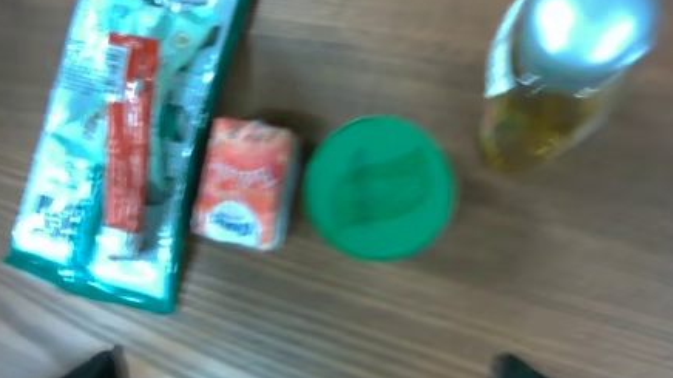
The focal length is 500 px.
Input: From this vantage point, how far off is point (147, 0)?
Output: 34.5 centimetres
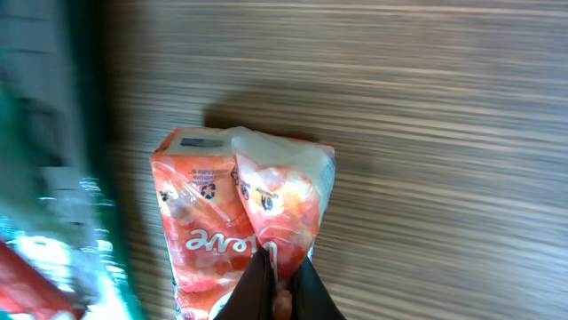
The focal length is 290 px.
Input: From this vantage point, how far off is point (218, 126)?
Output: 9.8 centimetres
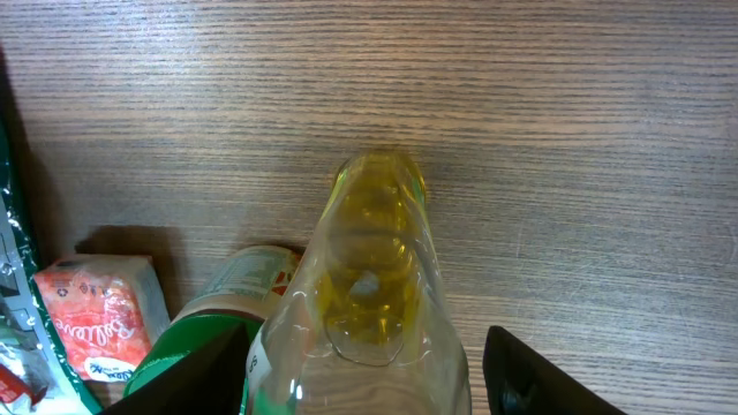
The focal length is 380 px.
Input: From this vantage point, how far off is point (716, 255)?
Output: 18.6 centimetres
